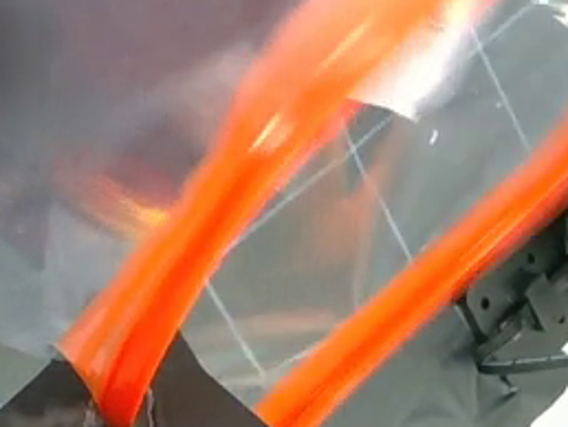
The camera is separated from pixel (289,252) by forty-three centimetres.
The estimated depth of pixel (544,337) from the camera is fifty centimetres.
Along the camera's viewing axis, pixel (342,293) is forty-five centimetres out.
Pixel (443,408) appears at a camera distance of forty-seven centimetres.
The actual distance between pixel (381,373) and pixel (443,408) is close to five centimetres.
